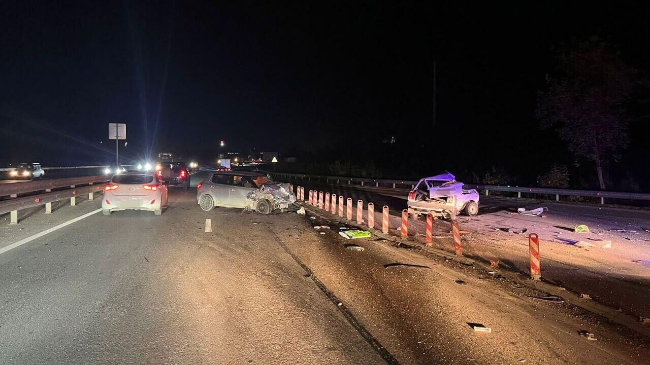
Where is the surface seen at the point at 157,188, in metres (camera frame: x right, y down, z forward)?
(-5.72, 0.20, 15.34)

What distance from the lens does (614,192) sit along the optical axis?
846 inches

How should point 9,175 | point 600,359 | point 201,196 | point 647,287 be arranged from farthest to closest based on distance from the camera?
point 9,175
point 201,196
point 647,287
point 600,359

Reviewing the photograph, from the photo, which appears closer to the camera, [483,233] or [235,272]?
[235,272]

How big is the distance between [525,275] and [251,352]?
5567 millimetres

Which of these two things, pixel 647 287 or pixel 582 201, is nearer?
pixel 647 287

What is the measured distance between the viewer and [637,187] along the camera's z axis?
25156 mm

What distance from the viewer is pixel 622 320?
5.88 metres

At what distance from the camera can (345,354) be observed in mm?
4570

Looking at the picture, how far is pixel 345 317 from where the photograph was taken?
18.6 ft

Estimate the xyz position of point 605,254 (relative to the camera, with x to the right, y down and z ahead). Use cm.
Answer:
(638, 164, 1021)

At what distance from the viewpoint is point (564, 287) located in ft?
24.0

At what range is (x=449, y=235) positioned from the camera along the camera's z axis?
1253 cm

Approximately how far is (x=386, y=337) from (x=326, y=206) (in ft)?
43.4

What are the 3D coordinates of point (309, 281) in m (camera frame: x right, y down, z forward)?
(-0.26, 1.63, 7.41)

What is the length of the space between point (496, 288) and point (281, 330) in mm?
3834

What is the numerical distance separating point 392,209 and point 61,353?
1594 centimetres

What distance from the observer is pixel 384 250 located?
1023 cm

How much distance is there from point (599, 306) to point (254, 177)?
509 inches

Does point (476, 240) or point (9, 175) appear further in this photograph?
point (9, 175)

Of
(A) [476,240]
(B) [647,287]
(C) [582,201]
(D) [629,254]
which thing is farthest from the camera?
(C) [582,201]

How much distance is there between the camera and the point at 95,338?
195 inches

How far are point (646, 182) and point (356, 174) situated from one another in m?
26.2
